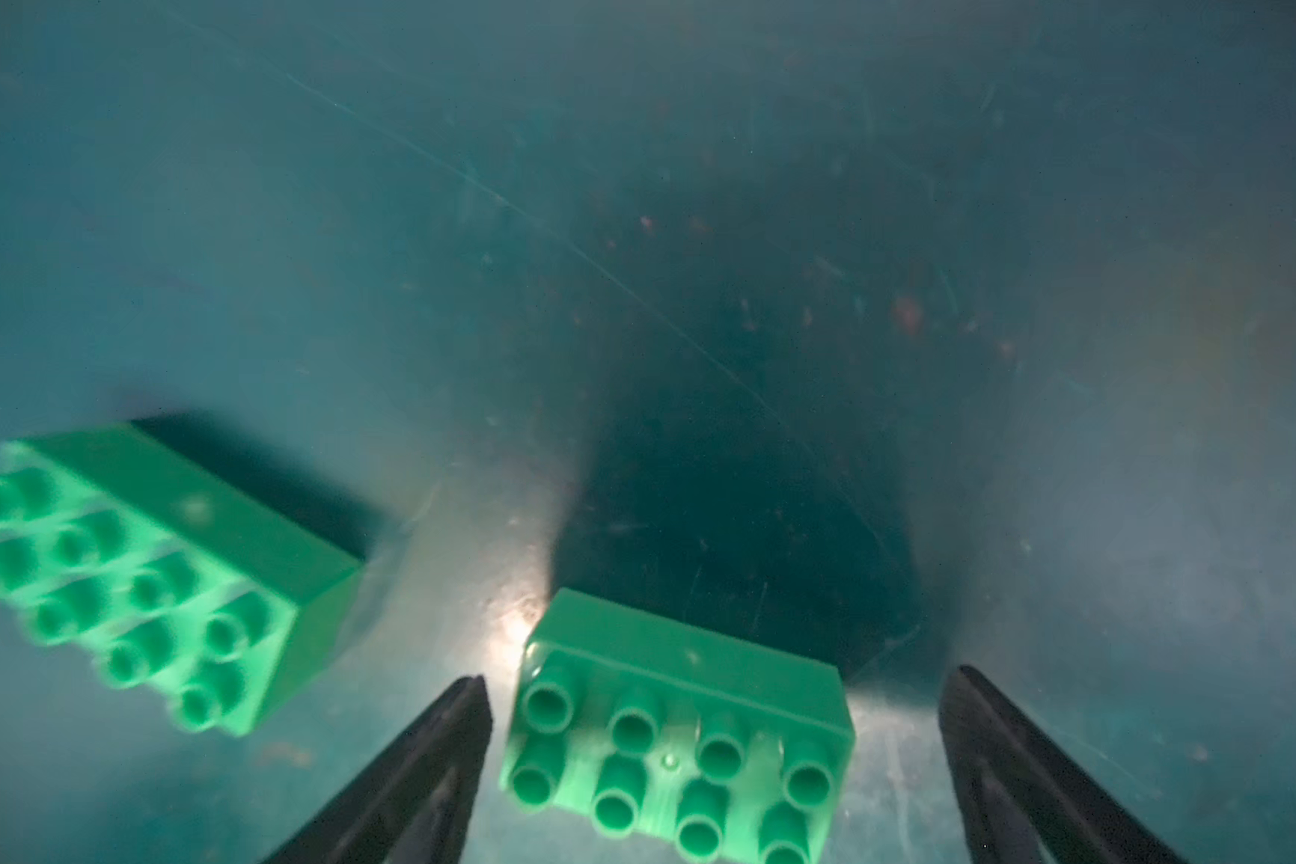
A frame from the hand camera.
[request] Let me know the length of the green lego near [681, 734]. Give it in meters.
[reply] 0.061
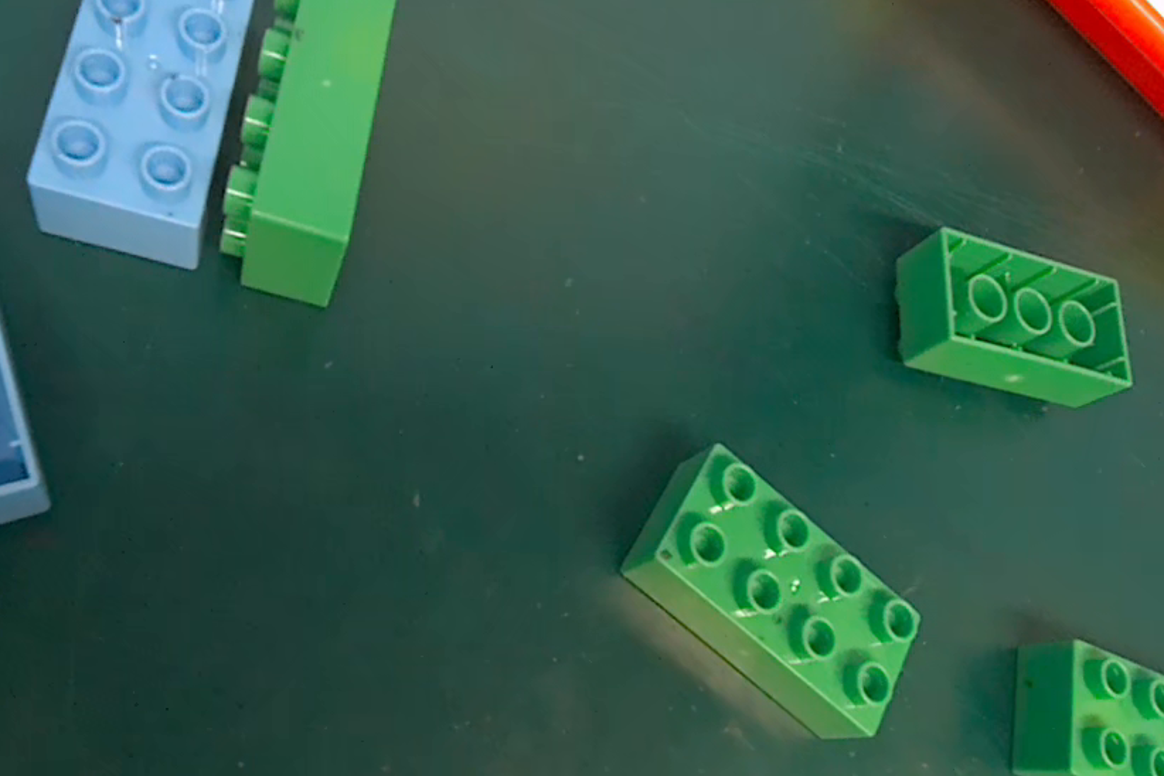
[request] Let me know the length of the green brick near [788, 606]. Give it in meters.
[reply] 0.066
